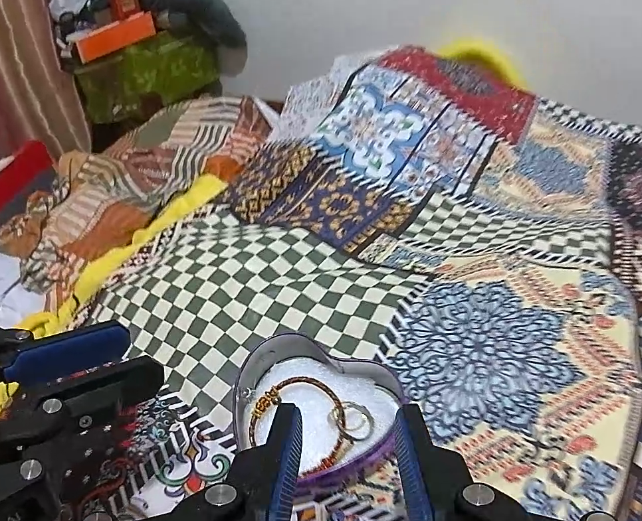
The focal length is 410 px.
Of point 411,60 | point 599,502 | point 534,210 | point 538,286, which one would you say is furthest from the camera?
point 411,60

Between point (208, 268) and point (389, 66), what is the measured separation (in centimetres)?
42.3

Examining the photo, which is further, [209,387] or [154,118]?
[154,118]

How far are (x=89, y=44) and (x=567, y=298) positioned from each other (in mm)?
1539

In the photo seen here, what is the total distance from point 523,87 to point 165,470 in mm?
1376

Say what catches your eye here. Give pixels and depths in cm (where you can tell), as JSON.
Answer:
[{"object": "thin gold ring", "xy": [355, 421]}, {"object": "heart-shaped tin", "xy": [289, 344], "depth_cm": 25.7}, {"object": "braided red-and-gold bracelet", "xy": [268, 397]}]

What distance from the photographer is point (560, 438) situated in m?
0.180

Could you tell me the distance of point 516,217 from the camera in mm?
424

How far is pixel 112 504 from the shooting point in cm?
19.5

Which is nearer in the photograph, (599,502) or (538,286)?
(599,502)

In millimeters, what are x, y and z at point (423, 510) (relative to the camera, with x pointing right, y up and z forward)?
(20, -49, 68)

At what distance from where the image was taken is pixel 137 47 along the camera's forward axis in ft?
3.997

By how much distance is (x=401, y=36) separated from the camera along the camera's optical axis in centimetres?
122.8

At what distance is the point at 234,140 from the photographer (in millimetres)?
930

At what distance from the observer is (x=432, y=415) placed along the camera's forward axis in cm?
23.0

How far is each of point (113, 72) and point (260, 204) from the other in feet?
4.197

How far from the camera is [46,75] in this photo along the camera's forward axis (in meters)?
1.303

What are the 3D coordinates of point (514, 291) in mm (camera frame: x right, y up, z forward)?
(148, -20, 290)
